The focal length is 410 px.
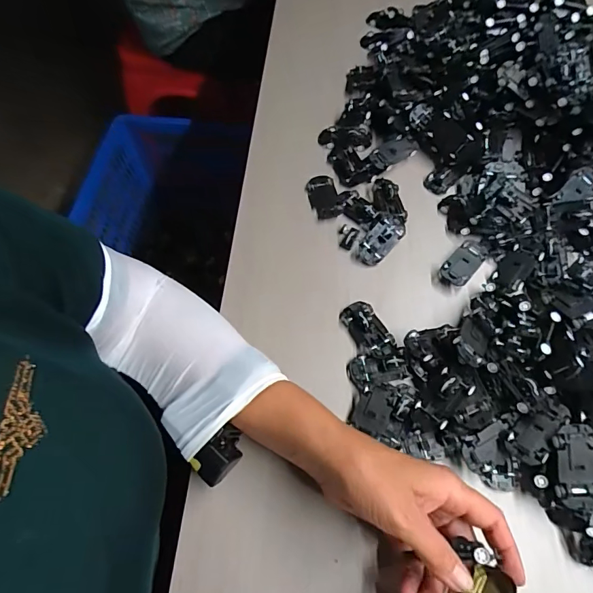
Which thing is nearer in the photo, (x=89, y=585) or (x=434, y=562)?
(x=89, y=585)

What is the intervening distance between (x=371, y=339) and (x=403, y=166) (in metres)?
0.231

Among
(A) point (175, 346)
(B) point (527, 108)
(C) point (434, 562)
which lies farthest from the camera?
(B) point (527, 108)

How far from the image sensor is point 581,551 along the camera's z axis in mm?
324

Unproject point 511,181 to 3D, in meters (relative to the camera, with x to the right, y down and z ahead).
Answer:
(0.238, -0.128, 0.460)

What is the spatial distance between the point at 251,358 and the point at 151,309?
10.2 cm

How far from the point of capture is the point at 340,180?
509 millimetres

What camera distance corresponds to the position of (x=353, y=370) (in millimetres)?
398

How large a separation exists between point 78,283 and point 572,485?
0.397 meters

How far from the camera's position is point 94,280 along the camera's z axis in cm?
29.6

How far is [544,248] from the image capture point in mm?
426

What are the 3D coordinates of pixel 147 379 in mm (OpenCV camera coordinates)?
(-130, 73, 361)

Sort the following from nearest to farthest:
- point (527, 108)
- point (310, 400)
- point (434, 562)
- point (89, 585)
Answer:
point (89, 585) → point (434, 562) → point (310, 400) → point (527, 108)

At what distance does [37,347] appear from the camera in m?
0.232

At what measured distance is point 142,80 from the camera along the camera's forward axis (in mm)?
1180

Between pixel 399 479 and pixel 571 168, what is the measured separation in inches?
15.63

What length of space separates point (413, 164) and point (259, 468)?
38.8cm

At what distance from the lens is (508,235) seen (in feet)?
1.488

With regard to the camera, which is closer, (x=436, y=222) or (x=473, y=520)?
(x=473, y=520)

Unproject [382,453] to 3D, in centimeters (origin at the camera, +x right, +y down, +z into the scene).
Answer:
(6.0, 11.0, 29.1)

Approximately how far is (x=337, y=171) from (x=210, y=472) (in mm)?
373

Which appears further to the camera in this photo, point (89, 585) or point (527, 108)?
point (527, 108)

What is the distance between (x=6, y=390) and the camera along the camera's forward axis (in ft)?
0.669
